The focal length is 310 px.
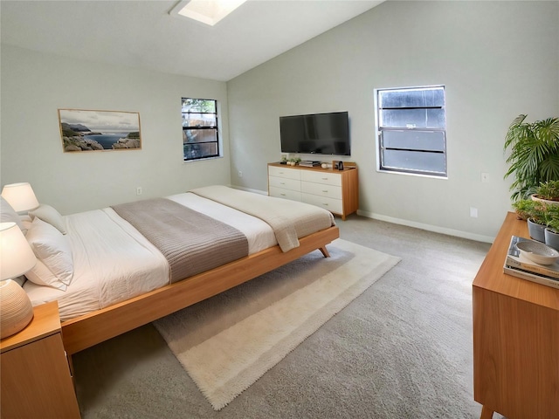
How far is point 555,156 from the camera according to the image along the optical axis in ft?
8.14

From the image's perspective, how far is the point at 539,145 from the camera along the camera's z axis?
248cm

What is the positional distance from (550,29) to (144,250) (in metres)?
4.06

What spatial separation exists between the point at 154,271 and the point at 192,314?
55 centimetres

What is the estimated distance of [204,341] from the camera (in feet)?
6.89

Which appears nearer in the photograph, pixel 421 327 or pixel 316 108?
pixel 421 327

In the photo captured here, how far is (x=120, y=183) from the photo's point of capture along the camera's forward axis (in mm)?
5250

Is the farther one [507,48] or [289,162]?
[289,162]

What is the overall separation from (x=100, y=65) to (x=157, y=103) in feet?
3.35

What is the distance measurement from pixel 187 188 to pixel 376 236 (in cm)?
390

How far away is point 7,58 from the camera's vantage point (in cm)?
398

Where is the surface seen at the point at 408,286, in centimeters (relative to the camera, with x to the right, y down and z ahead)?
(112, 67, 273)

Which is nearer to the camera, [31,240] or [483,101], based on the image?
[31,240]

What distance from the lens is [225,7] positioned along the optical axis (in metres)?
3.85

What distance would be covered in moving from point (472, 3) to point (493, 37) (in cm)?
44

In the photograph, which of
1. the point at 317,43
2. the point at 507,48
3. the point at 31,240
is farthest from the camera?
the point at 317,43

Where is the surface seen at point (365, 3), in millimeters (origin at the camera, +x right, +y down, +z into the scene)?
(1099, -2639, 4000)

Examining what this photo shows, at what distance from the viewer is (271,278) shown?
2.95 m

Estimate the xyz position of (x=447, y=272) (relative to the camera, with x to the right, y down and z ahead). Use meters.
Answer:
(1.59, 0.60, 2.96)

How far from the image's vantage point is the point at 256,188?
6.51 metres

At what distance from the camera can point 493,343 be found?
1310mm

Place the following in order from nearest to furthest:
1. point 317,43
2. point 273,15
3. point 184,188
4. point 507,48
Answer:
point 507,48
point 273,15
point 317,43
point 184,188

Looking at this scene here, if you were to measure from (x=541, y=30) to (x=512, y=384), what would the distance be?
10.8ft
